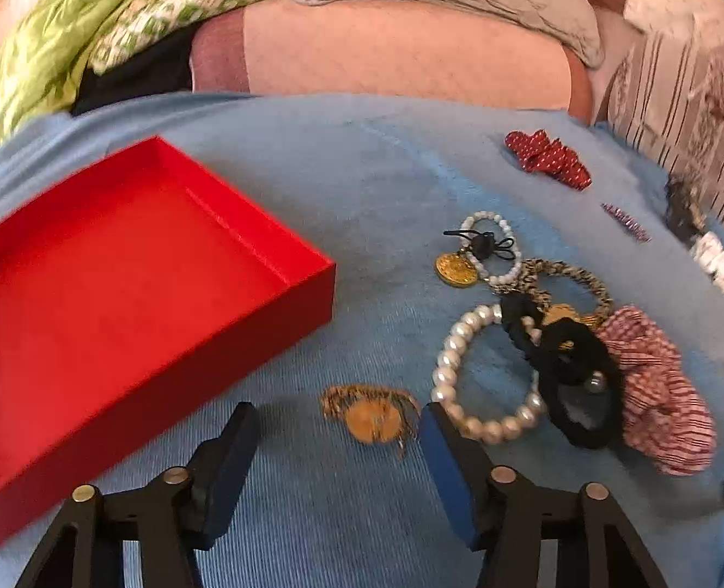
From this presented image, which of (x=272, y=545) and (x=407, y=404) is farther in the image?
(x=407, y=404)

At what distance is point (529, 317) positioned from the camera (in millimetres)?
148

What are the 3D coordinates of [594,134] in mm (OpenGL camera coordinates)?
(466, 329, -494)

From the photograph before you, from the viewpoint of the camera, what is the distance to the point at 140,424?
94 millimetres

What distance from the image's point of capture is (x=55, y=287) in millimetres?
146

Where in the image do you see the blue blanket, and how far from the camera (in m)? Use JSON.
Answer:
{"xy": [343, 558], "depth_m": 0.085}

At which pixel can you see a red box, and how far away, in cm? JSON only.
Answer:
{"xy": [125, 296], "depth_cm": 14.9}

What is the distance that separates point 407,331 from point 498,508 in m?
0.098

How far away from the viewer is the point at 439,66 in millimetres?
471

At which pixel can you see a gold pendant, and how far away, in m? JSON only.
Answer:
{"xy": [370, 416], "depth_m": 0.119}

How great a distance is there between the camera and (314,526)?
9.2cm

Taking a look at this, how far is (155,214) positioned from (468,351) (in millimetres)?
218

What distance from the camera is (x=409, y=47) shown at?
0.446 metres

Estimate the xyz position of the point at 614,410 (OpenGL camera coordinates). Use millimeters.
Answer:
(110, -47, -108)

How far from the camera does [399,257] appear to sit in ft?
0.624

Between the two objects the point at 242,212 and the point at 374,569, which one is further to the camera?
the point at 242,212

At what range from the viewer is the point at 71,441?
0.069m

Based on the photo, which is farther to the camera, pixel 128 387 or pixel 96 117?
pixel 96 117

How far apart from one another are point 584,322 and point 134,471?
231 millimetres

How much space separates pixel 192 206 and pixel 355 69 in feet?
1.338
